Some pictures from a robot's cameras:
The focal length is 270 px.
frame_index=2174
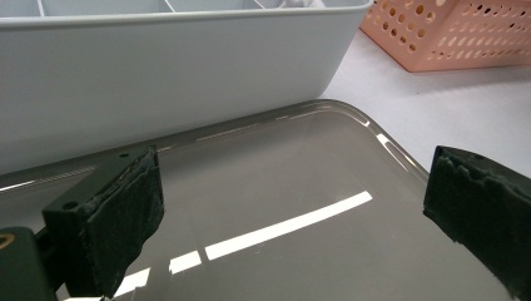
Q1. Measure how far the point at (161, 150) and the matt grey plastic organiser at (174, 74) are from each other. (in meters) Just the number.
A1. 0.047

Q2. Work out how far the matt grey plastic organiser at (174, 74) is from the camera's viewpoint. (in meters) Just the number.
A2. 0.130

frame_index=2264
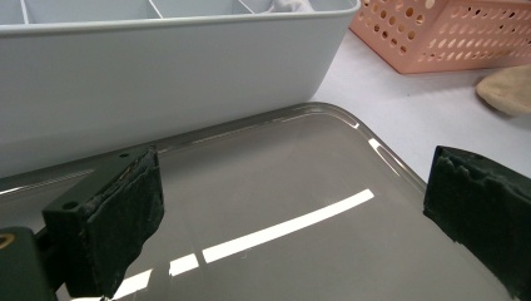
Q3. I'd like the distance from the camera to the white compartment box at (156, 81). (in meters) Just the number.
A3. 0.129

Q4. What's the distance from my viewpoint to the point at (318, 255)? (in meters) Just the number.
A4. 0.139

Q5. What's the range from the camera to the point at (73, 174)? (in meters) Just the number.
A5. 0.138

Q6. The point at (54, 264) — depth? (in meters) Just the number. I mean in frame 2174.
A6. 0.055

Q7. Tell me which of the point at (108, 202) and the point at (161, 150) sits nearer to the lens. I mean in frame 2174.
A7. point at (108, 202)

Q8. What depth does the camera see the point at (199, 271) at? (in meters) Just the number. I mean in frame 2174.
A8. 0.120

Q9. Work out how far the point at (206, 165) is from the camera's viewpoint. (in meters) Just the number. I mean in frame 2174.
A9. 0.157

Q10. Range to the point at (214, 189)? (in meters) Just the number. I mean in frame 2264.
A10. 0.151

